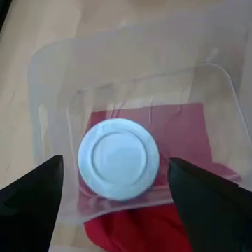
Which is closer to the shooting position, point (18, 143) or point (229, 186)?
point (229, 186)

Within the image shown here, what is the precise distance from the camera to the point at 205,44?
0.879 ft

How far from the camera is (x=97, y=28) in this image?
0.899 ft

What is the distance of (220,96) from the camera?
0.836 ft

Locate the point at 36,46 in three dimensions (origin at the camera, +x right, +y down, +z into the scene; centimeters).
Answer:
(-11.1, -10.0, 27.0)

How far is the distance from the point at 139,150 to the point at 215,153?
0.140 metres

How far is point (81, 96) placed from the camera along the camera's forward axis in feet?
0.834

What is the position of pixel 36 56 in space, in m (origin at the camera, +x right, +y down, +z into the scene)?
(-0.110, -0.085, 0.267)

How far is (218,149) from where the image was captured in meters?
0.242

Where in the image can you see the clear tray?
(47, 84)

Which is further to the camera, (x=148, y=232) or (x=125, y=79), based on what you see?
(x=125, y=79)

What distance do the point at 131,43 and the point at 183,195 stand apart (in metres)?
0.215

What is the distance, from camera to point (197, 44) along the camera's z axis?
26.8 cm

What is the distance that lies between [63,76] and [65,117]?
0.167 feet

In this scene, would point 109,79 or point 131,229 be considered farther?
point 109,79

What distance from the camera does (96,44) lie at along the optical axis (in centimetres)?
26.9

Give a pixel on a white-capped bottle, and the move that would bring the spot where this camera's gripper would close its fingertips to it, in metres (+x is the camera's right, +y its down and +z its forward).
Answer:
(117,159), offset (0.003, -0.002, 0.016)

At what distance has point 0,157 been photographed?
9.38 inches

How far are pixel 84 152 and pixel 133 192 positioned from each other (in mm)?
35
